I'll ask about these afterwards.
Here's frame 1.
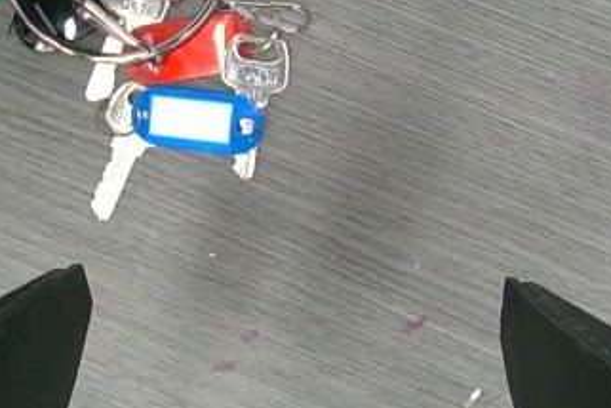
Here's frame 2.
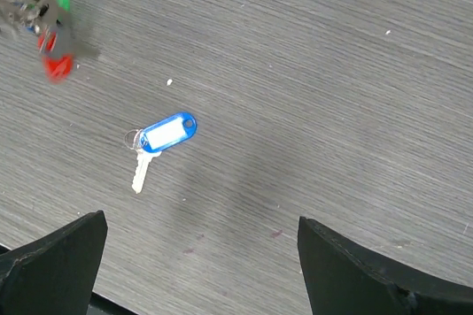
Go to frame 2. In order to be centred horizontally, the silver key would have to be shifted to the right.
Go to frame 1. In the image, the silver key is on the left.
